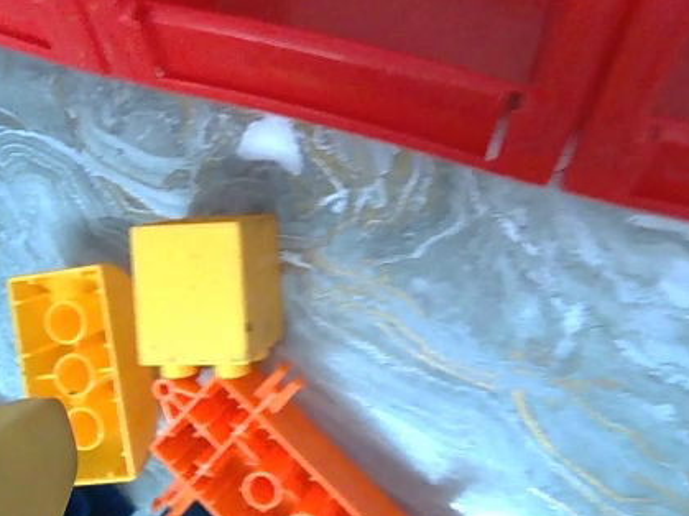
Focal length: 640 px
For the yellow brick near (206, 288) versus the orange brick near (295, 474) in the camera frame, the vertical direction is up.
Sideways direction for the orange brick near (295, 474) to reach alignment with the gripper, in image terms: right.
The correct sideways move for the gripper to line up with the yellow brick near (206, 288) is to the left.
